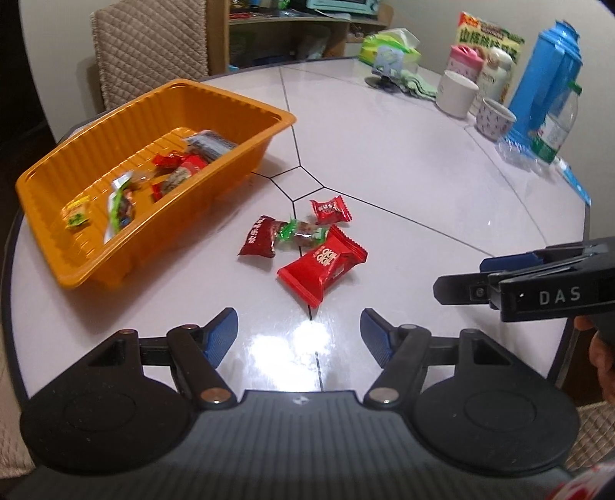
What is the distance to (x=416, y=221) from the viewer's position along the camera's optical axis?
0.309m

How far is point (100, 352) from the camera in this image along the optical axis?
6.9 cm

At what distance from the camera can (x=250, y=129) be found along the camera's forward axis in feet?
1.048

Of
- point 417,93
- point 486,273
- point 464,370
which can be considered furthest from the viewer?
point 417,93

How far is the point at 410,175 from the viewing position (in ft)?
1.184

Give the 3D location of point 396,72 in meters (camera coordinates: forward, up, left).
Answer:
(0.511, 0.368, -0.205)

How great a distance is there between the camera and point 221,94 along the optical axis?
314 millimetres

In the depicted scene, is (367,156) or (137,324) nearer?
(137,324)

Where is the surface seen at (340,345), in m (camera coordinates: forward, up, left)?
(0.217, -0.081, -0.032)

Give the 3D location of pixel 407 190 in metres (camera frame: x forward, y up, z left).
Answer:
(0.340, 0.068, -0.135)

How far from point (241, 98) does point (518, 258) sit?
0.334 meters

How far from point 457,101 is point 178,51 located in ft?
3.175

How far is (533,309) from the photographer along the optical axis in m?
0.091

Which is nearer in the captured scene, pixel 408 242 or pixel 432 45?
pixel 408 242

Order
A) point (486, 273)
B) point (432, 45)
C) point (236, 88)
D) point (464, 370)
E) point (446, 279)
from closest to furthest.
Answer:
point (464, 370)
point (486, 273)
point (446, 279)
point (236, 88)
point (432, 45)

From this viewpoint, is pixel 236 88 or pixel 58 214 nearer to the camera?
pixel 58 214

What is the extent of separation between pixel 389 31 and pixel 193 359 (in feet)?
2.699

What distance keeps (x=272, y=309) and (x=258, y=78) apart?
0.485m

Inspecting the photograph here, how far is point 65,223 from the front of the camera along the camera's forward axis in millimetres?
248

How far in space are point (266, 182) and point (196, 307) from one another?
0.537 feet

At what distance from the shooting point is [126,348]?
0.075 m

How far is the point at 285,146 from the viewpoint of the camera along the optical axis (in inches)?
14.39

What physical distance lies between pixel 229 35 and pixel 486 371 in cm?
151.7
